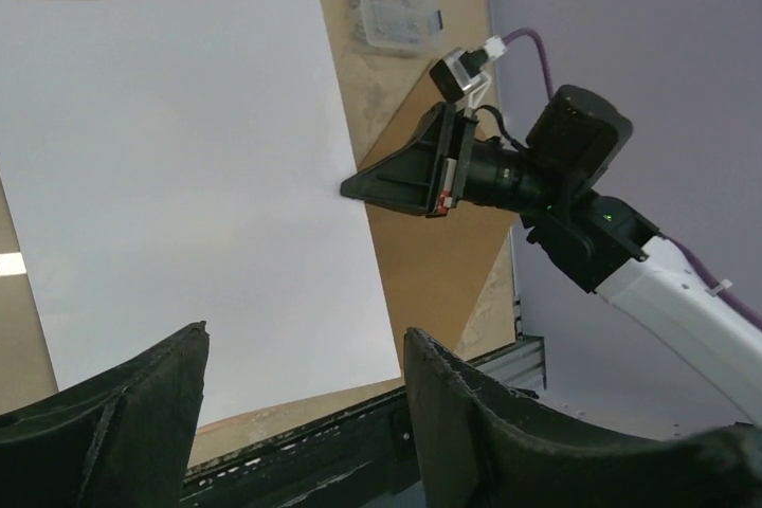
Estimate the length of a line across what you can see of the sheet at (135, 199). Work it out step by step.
True span ~ 29.5 cm
Edge pixels: (15, 226), (350, 151)
Span in the image = sqrt((350 - 15)**2 + (226 - 151)**2) = 343 px
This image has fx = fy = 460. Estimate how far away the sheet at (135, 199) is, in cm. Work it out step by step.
Distance = focal length * true span / span in the image = 460 * 29.5 / 343 = 39.6 cm
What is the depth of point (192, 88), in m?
0.424
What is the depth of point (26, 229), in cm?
37.4
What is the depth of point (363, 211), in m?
0.435
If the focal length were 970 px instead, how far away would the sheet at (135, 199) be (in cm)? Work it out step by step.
Distance = focal length * true span / span in the image = 970 * 29.5 / 343 = 83.4 cm
